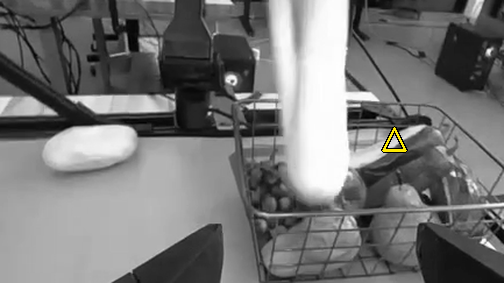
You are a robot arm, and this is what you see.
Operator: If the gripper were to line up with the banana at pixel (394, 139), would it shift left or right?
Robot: Right
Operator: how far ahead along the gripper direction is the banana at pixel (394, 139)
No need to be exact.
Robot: Approx. 15 inches
